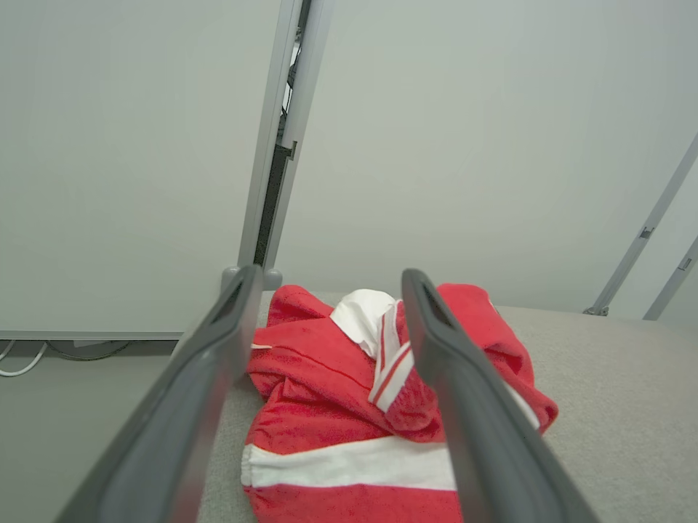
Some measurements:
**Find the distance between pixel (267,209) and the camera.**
26.5 inches

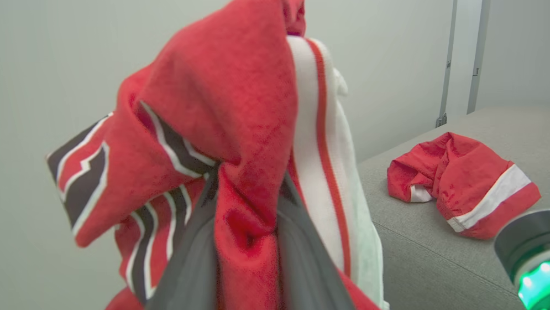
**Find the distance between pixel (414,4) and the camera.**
42.1 inches

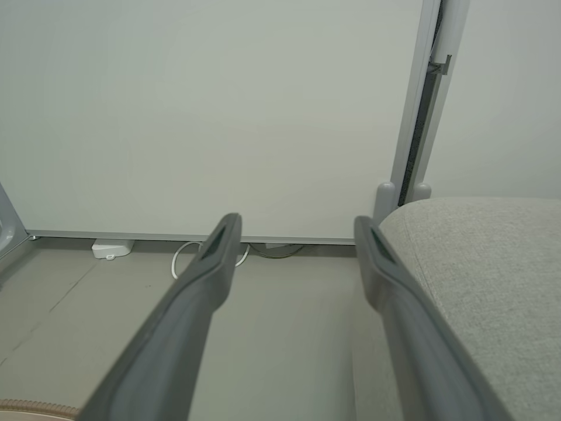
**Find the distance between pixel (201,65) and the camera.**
21.3 inches

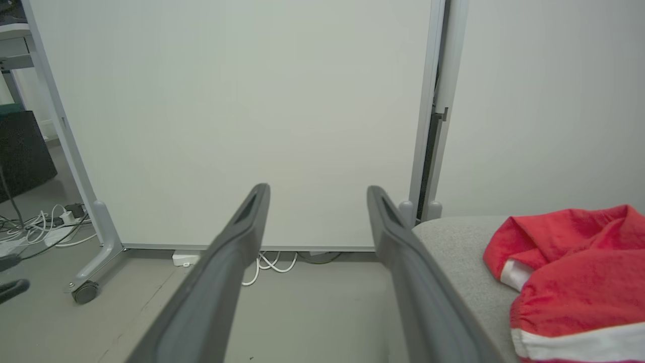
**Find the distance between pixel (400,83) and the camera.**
23.0 inches

